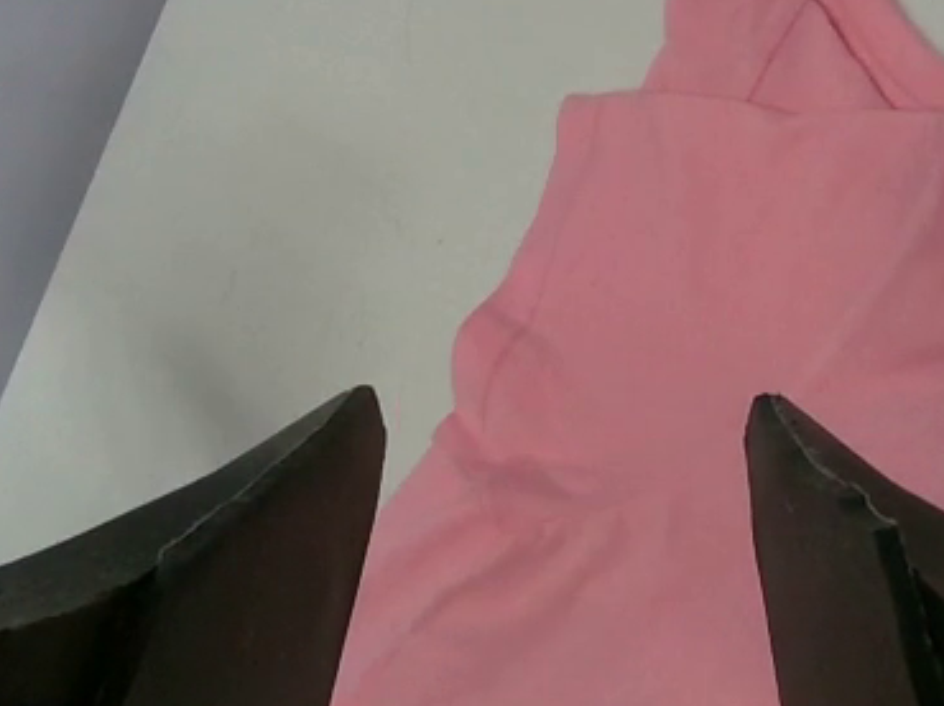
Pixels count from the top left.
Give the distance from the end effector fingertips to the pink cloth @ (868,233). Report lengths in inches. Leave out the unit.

7.4

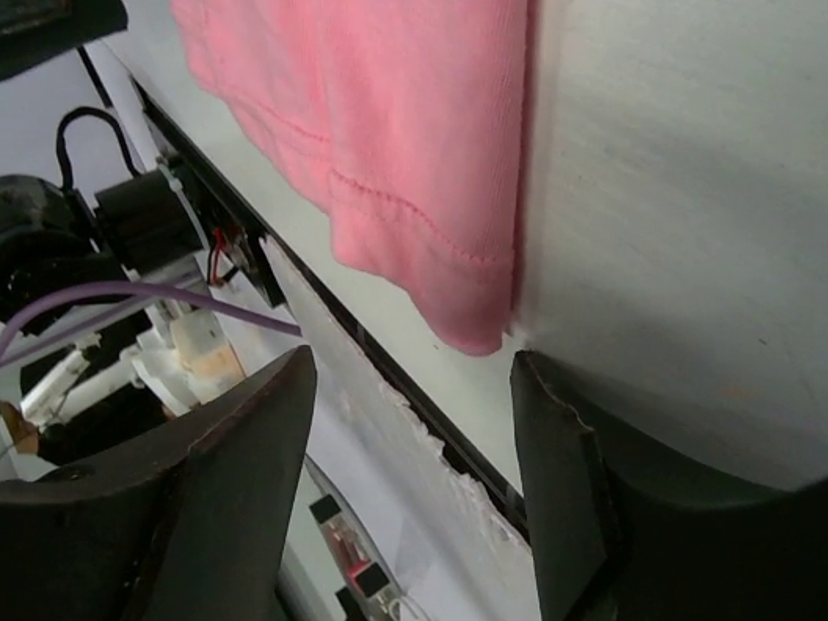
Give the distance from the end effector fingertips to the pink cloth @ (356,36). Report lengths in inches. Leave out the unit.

2.9

